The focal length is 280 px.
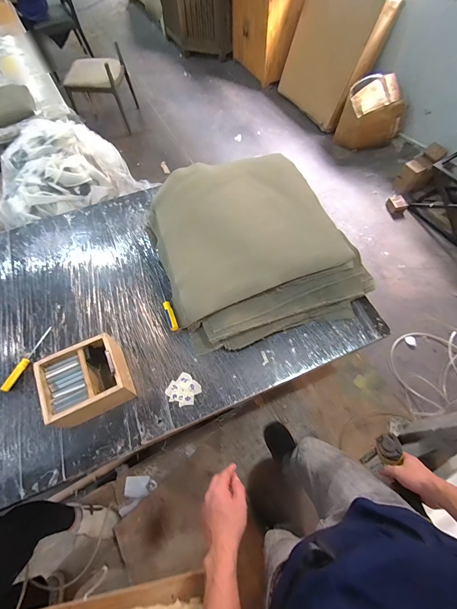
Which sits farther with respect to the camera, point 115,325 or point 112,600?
point 115,325

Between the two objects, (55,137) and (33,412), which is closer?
(33,412)

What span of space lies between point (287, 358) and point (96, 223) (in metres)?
0.987

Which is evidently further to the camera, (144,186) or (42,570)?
(144,186)

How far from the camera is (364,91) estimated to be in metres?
2.217

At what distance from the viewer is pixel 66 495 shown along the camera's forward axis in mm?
1279

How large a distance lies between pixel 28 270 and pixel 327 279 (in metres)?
1.152

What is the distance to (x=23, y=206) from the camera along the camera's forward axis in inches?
59.62

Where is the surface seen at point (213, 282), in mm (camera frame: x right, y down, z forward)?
(-49, -72, 915)

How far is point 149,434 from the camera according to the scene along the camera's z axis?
85.3 cm

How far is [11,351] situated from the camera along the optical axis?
38.26 inches

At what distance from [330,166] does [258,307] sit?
2164 millimetres

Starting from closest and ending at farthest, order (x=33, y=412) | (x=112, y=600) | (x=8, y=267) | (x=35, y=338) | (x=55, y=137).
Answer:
(x=112, y=600), (x=33, y=412), (x=35, y=338), (x=8, y=267), (x=55, y=137)

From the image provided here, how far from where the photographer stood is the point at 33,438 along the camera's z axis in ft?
2.781

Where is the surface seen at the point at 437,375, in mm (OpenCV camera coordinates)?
(1257, 427, 1707)

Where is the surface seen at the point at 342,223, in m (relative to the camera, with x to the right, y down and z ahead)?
(0.949, -0.678, 2.358)

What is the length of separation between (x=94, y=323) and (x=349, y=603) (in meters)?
0.986

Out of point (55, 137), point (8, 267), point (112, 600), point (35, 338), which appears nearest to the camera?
point (112, 600)

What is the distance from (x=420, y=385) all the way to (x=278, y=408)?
0.877 m

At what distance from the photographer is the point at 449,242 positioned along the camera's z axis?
213.5cm

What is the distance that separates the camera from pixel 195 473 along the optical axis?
1214 millimetres

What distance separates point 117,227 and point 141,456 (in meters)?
1.138

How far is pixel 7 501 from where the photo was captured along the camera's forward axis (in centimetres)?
77.3
